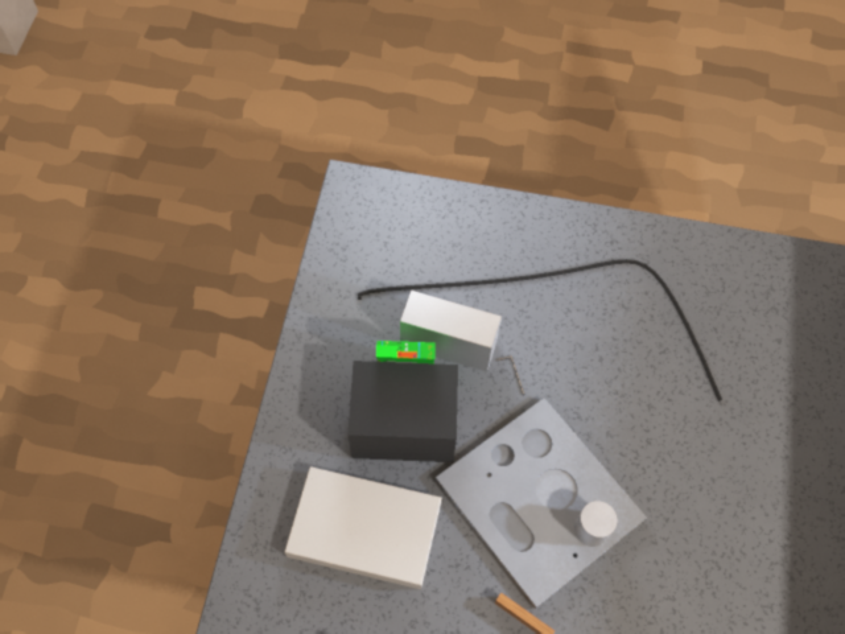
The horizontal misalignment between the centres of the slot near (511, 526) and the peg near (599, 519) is 9.2 centimetres.
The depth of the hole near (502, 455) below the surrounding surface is 1.0 centimetres.
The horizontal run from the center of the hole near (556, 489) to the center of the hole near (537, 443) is 5.9 centimetres.
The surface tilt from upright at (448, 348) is 0 deg.
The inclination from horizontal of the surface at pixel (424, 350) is 14 deg.
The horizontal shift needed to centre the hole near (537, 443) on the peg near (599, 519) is 11.8 centimetres.
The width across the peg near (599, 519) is 4.0 centimetres.
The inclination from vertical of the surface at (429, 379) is 90 deg.
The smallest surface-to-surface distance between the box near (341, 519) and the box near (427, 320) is 17.7 centimetres.
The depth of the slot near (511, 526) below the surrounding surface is 0.5 centimetres.
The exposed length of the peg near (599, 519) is 4.8 centimetres.
